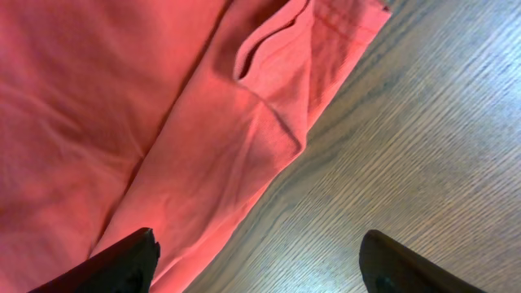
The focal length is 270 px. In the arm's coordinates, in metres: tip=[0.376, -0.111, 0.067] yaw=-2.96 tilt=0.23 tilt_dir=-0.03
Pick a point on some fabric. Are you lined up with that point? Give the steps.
Fabric: at (167, 94)
Going straight down, the gripper lands at: (285, 159)
Offset right in the picture ≈ -0.075 m
Offset up in the picture ≈ 0.036 m
Picture right, in the arm's axes = (cos(yaw), sin(yaw)) = (cos(-2.96), sin(-2.96)) = (-0.984, -0.181)
Picture up, in the arm's axes = (-sin(yaw), cos(yaw)) = (0.181, -0.984)
Move = offset right × picture right + offset up × picture up = -0.075 × (-0.984, -0.181) + 0.036 × (0.181, -0.984) = (0.080, -0.022) m
Target = tip + move = (0.376, -0.111) + (0.080, -0.022) = (0.456, -0.133) m
Distance to move = √(0.080² + (-0.022)²) = 0.083 m
Lined up (within 0.02 m)? 0.083 ≥ 0.02, so no
